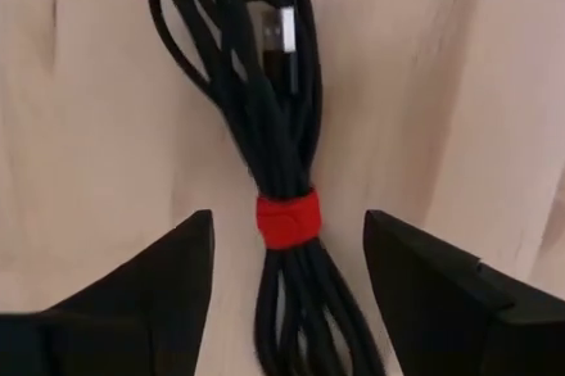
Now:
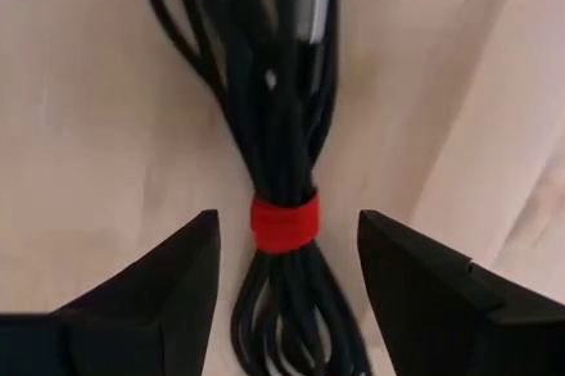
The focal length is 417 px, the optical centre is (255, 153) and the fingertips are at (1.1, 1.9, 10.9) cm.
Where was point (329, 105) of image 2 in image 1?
[316, 109]
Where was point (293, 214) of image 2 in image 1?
[289, 209]
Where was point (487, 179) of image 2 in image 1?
[500, 181]
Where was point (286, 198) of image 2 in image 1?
[281, 192]
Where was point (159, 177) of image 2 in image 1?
[183, 187]
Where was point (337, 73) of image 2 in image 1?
[319, 80]
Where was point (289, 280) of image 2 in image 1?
[295, 277]
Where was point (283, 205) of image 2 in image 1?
[278, 199]
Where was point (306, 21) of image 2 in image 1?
[280, 35]
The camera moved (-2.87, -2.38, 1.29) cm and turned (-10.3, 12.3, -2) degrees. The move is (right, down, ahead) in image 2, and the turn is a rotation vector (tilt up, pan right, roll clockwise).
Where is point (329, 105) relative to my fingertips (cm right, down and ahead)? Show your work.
Same point in image 1: (316, 109)
Lens distortion: small
With the camera's turn undone = (316, 109) rotated by (10.3, -12.3, 2) degrees = (229, 32)
Parallax in x = 229 − 329 = -100 px
Pixels from centre = 229 − 255 = -26 px
Depth = (focal length × move right − pixels from centre × move ahead) ÷ parallax = (417 × (-2.87) − (-26) × 1.29) ÷ (-100) = (-1196.79 − (-33.54)) ÷ (-100) = -1163.25 ÷ (-100) = 11.6 cm
Right of the camera = (x − centre x) × depth ÷ focal length = (329 − 255) × 11.6 ÷ 417 = 2.1 cm
Down from the camera = (y − centre y) × depth ÷ focal length = (105 − 153) × 11.6 ÷ 417 = -1.3 cm
From the fingertips = (right, down, depth) − fingertips = (2.1, -1.3, 11.6) − (1.1, 1.9, 10.9) = (1.0, -3.2, 0.7) cm
If I closed now, would that point be between the fingertips? no
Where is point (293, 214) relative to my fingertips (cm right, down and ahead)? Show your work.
Same point in image 1: (289, 209)
Lens distortion: small
With the camera's turn undone = (289, 209) rotated by (10.3, -12.3, 2) degrees = (198, 133)
Parallax in x = 198 − 293 = -95 px
Pixels from centre = 198 − 255 = -57 px
Depth = (focal length × move right − pixels from centre × move ahead) ÷ parallax = (417 × (-2.87) − (-57) × 1.29) ÷ (-95) = (-1196.79 − (-73.53)) ÷ (-95) = -1123.26 ÷ (-95) = 11.8 cm
Right of the camera = (x − centre x) × depth ÷ focal length = (293 − 255) × 11.8 ÷ 417 = 1.1 cm
Down from the camera = (y − centre y) × depth ÷ focal length = (214 − 153) × 11.8 ÷ 417 = 1.7 cm
From the fingertips = (right, down, depth) − fingertips = (1.1, 1.7, 11.8) − (1.1, 1.9, 10.9) = (0.0, -0.2, 0.9) cm
If I closed now, would that point be between the fingertips? maybe
